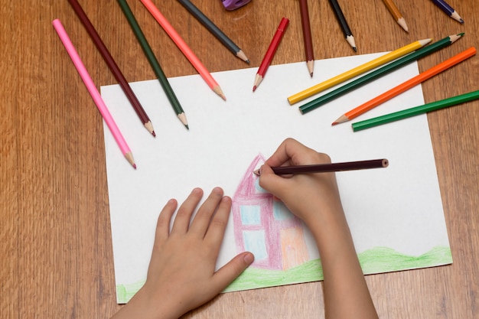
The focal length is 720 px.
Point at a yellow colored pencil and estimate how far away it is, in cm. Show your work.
Location: (356, 71)
Edge pixels: (288, 100), (431, 39)
Apparent span = sqrt((431 - 288)**2 + (100 - 39)**2) = 155 px
Real span ~ 15.2 cm
Distance from the camera = focal length * real span / apparent span = 720 * 15.2 / 155 = 70.6 cm
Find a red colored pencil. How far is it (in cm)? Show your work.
Location: (271, 52)
Edge pixels: (252, 91), (286, 18)
Apparent span = sqrt((286 - 252)**2 + (91 - 18)**2) = 81 px
Real span ~ 7.8 cm
Distance from the camera = focal length * real span / apparent span = 720 * 7.8 / 81 = 69.3 cm
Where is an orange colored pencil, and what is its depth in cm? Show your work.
Location: (405, 86)
Edge pixels: (332, 123), (474, 50)
Apparent span = sqrt((474 - 332)**2 + (123 - 50)**2) = 160 px
Real span ~ 15.5 cm
Distance from the camera = focal length * real span / apparent span = 720 * 15.5 / 160 = 69.8 cm
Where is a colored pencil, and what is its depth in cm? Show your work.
Location: (379, 73)
Edge pixels: (299, 109), (463, 33)
Apparent span = sqrt((463 - 299)**2 + (109 - 33)**2) = 181 px
Real span ~ 17.5 cm
Distance from the camera = focal length * real span / apparent span = 720 * 17.5 / 181 = 69.6 cm
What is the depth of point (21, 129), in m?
0.701
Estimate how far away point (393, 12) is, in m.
0.708
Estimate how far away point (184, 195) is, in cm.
68.8
